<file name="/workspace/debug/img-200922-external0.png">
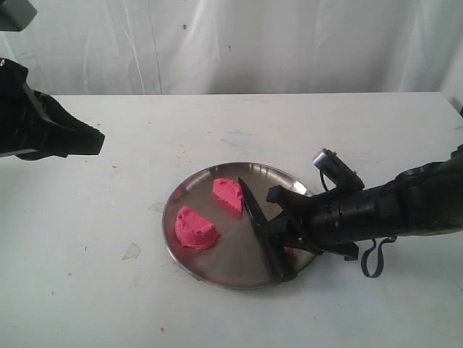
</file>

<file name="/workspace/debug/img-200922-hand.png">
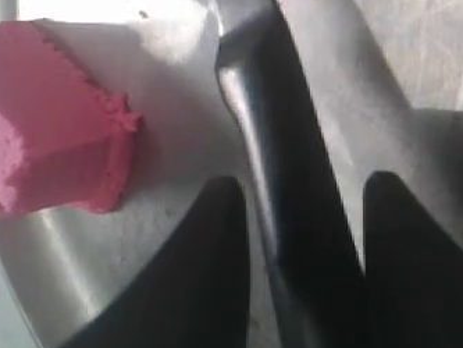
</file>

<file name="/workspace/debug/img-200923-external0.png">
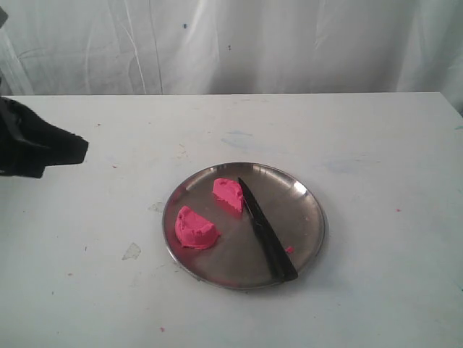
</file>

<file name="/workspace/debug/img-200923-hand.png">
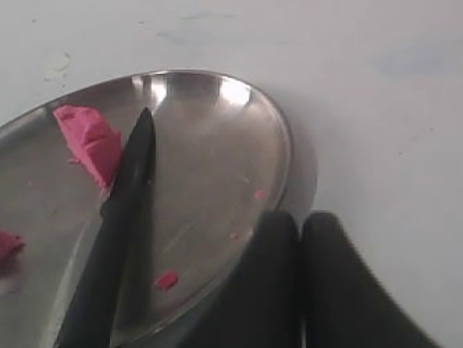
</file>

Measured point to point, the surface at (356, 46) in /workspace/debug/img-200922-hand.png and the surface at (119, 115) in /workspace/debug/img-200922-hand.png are 84 mm apart.
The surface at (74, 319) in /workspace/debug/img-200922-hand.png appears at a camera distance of 231 mm.
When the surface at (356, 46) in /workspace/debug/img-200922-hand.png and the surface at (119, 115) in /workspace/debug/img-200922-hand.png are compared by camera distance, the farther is the surface at (119, 115) in /workspace/debug/img-200922-hand.png.
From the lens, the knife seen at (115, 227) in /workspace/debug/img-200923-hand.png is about 379 mm away.
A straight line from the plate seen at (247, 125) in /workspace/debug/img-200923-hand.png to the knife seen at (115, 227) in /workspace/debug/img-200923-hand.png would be 102 mm long.
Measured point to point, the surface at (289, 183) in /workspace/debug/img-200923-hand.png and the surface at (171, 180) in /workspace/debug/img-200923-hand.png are 72 mm apart.
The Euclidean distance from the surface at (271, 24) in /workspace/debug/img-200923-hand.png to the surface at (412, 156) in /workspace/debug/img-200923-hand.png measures 203 mm.
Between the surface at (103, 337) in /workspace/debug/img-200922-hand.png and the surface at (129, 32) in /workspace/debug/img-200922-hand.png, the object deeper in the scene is the surface at (129, 32) in /workspace/debug/img-200922-hand.png.
